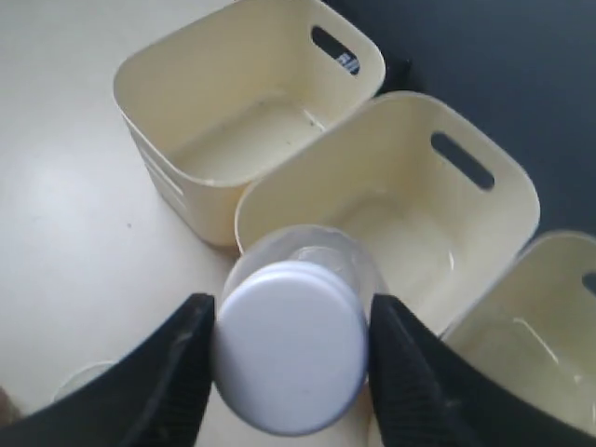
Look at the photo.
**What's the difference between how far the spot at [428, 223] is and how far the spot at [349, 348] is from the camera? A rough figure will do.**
41 cm.

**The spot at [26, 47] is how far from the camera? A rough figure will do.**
62 cm.

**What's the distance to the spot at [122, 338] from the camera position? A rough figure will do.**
44 cm.

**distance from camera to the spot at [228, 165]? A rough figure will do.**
54 cm.

